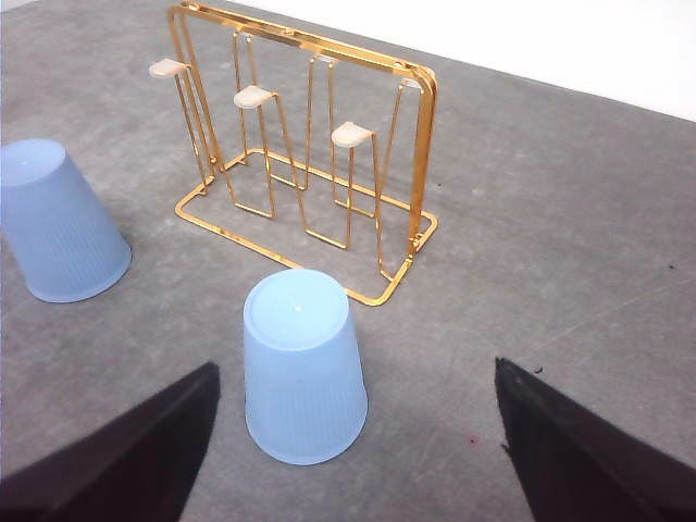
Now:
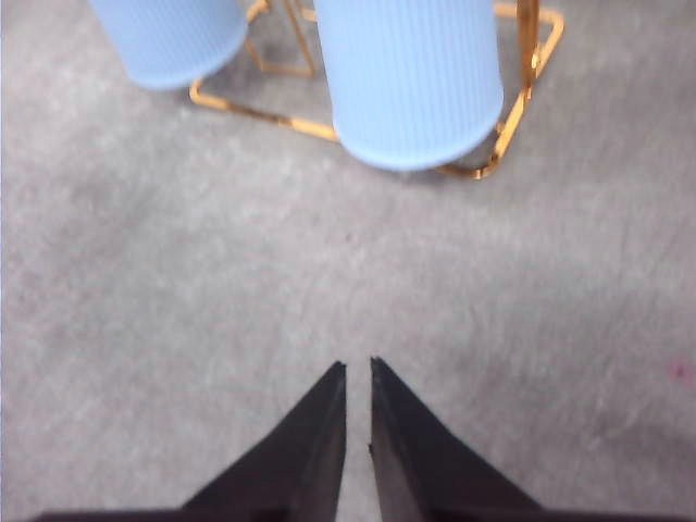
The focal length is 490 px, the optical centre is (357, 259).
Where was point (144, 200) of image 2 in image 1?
[126, 280]
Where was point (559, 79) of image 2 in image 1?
[429, 256]
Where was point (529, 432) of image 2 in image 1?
[381, 468]
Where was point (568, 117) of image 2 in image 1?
[431, 281]
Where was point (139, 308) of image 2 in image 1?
[112, 359]
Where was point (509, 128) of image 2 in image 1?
[396, 279]
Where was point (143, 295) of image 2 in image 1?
[116, 349]
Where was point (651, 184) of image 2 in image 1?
[472, 329]
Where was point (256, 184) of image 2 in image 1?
[219, 283]
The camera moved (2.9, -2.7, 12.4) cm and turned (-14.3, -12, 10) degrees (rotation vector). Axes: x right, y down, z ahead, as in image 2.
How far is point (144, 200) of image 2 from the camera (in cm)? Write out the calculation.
Same point in image 1: (126, 280)
Lens distortion: small
With the camera's turn undone = (126, 280) rotated by (14.3, 12, -10) degrees = (236, 189)
Shift in x = 236 - 144 = 92 px
Pixels from centre = 236 - 357 = -121 px
Depth = (focal length * move right - pixels from centre * move ahead) / shift = (490 * 2.9 - (-121) * 12.4) / 92 = (1421 - (-1500.4)) / 92 = 2921.4 / 92 = 31.8 cm
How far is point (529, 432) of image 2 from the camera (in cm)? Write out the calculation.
Same point in image 1: (381, 468)
Lens distortion: small
With the camera's turn undone = (381, 468) rotated by (14.3, 12, -10) degrees = (506, 324)
Shift in y = 324 - 432 = -108 px
Pixels from centre = 324 - 259 = 65 px
Depth = (focal length * move down - pixels from centre * move ahead) / shift = (490 * (-2.7) - 65 * 12.4) / (-108) = (-1323 - 806) / (-108) = -2129 / (-108) = 19.7 cm
